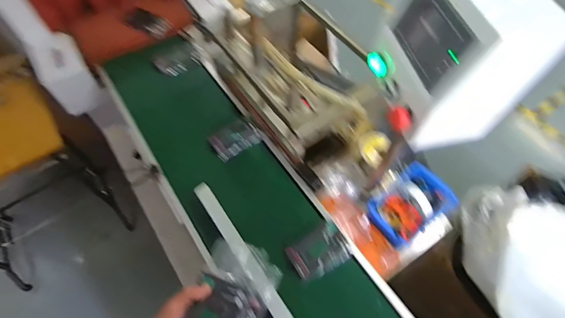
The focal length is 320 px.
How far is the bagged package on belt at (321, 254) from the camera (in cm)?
72.1
